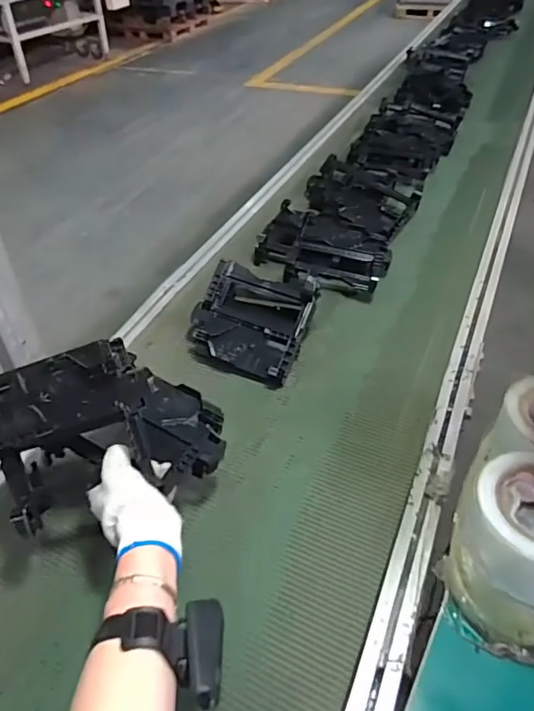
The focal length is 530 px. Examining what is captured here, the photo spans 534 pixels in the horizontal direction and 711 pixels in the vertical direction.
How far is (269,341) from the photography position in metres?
0.819

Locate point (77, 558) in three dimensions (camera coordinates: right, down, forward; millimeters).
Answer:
(-225, 238, 649)

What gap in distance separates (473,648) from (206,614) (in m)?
0.277

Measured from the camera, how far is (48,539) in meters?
0.666

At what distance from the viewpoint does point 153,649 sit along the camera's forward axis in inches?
16.92

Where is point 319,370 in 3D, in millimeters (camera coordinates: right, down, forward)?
(83, 20, 854)

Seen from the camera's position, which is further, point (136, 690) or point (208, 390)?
point (208, 390)

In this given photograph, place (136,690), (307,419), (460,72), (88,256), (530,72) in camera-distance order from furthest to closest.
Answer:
(88,256)
(530,72)
(460,72)
(307,419)
(136,690)

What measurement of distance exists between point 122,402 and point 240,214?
2.579 feet

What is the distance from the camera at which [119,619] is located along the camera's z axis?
444mm

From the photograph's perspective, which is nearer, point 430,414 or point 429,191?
point 430,414

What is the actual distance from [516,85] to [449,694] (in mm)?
1808

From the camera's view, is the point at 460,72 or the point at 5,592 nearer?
the point at 5,592

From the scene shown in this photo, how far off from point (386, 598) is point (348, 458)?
0.576 feet

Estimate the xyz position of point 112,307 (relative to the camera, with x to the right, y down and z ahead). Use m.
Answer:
(-0.608, -0.195, 2.054)

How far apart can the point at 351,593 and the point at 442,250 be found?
70.8 centimetres

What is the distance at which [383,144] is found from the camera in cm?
126.9

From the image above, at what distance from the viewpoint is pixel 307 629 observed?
59.7cm

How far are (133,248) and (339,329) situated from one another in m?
1.809

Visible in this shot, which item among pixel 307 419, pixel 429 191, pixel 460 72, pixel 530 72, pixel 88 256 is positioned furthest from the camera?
pixel 88 256

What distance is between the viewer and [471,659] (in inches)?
21.46

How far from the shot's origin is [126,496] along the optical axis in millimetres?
530

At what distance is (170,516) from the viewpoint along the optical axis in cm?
55.2
